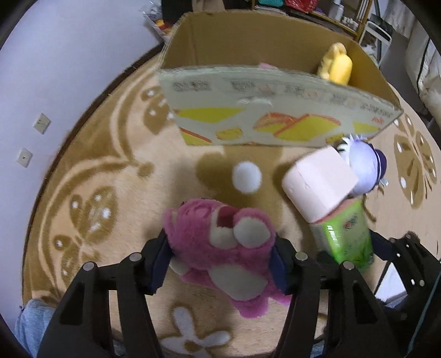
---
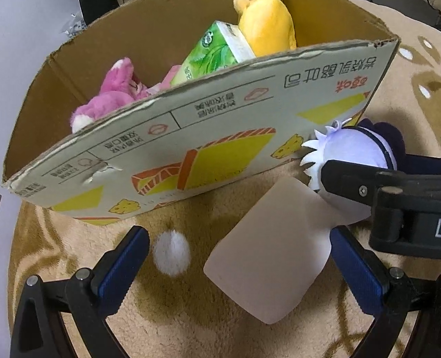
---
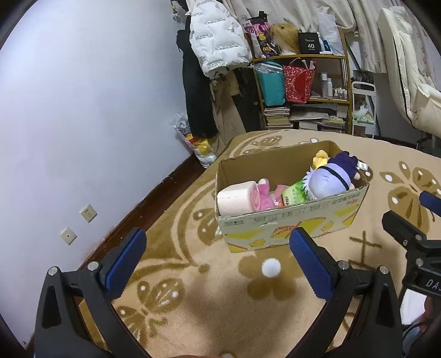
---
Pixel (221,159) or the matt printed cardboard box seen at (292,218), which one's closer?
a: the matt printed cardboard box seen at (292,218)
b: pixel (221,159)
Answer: a: the matt printed cardboard box seen at (292,218)
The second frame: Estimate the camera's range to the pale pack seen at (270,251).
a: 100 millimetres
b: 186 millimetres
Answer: a: 100 millimetres
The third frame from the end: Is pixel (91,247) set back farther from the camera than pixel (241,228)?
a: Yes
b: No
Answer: a: Yes
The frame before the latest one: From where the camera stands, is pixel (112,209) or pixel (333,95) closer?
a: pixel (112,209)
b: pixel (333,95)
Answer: b: pixel (333,95)
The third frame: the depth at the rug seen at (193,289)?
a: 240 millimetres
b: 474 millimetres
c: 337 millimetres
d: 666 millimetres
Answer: a: 240 millimetres
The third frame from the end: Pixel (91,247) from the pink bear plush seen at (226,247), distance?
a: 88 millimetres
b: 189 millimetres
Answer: b: 189 millimetres
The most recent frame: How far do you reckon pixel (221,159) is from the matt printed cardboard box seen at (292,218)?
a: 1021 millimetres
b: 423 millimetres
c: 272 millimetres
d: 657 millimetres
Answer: b: 423 millimetres
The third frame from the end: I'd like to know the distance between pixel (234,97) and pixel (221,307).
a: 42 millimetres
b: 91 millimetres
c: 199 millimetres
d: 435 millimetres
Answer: c: 199 millimetres
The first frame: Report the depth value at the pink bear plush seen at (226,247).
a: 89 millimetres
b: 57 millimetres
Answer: a: 89 millimetres
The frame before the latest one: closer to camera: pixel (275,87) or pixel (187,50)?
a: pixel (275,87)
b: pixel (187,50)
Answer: a: pixel (275,87)
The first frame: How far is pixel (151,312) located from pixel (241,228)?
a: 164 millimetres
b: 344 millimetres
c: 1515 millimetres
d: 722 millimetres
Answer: a: 164 millimetres
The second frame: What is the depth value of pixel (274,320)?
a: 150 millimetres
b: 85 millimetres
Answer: b: 85 millimetres
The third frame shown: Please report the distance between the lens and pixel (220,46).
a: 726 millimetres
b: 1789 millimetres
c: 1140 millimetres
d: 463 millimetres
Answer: a: 726 millimetres
